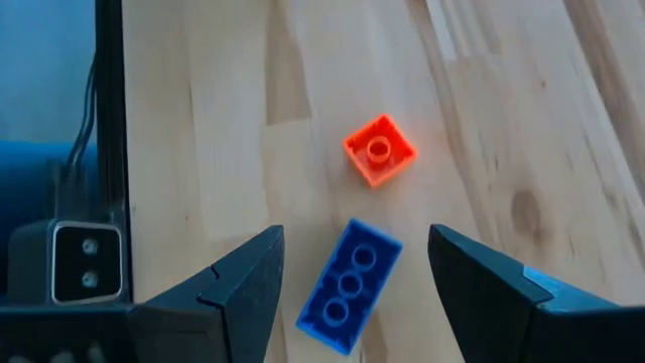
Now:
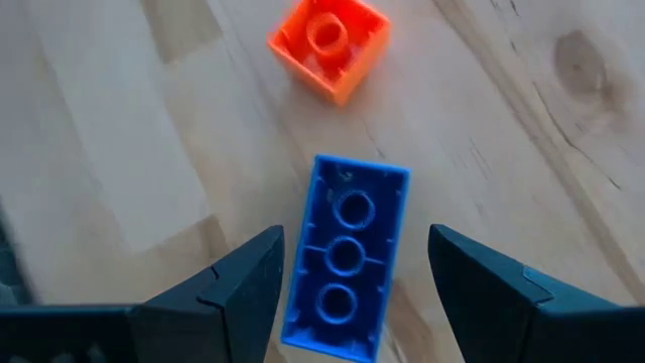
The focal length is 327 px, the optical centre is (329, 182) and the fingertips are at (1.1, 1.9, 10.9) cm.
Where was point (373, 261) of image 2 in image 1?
[365, 292]
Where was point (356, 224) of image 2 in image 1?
[362, 266]
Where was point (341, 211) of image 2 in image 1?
[355, 255]
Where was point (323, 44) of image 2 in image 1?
[373, 154]
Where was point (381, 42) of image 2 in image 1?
[409, 164]
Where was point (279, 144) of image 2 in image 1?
[327, 202]
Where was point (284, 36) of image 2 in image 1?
[352, 142]
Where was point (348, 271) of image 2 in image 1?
[348, 294]
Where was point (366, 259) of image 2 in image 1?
[361, 290]
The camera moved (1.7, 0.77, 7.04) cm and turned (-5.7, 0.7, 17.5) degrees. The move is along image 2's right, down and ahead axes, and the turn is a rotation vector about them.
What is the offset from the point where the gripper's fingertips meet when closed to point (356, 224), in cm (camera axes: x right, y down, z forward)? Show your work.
In image 1: (362, 266)
Lens distortion: small
Without the rotation = (362, 266) rotated by (5.7, -0.7, -17.5) degrees = (376, 220)
Shift in x = 376 - 356 = 20 px
Pixels from centre = 376 - 329 = 47 px
Depth = (focal length * move right - pixels from centre * move ahead) / shift = (327 * 1.7 - 47 * 7.04) / 20 = (555.9 - 330.88) / 20 = 225.02 / 20 = 11.3 cm
Right of the camera = (x - centre x) * depth / focal length = (356 - 329) * 11.3 / 327 = 0.9 cm
Down from the camera = (y - centre y) * depth / focal length = (224 - 182) * 11.3 / 327 = 1.5 cm
From the fingertips = (right, down, depth) - fingertips = (0.9, 1.5, 11.3) - (1.1, 1.9, 10.9) = (-0.2, -0.4, 0.4) cm
Would the fingertips close on that exact spot? yes
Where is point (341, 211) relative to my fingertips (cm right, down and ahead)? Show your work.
In image 1: (355, 255)
Lens distortion: small
Without the rotation = (355, 255) rotated by (5.7, -0.7, -17.5) degrees = (366, 212)
Shift in x = 366 - 341 = 25 px
Pixels from centre = 366 - 329 = 37 px
Depth = (focal length * move right - pixels from centre * move ahead) / shift = (327 * 1.7 - 37 * 7.04) / 25 = (555.9 - 260.48) / 25 = 295.42 / 25 = 11.8 cm
Right of the camera = (x - centre x) * depth / focal length = (341 - 329) * 11.8 / 327 = 0.4 cm
Down from the camera = (y - centre y) * depth / focal length = (211 - 182) * 11.8 / 327 = 1.0 cm
From the fingertips = (right, down, depth) - fingertips = (0.4, 1.0, 11.8) - (1.1, 1.9, 10.9) = (-0.7, -0.9, 0.9) cm
Would the fingertips close on that exact spot? maybe
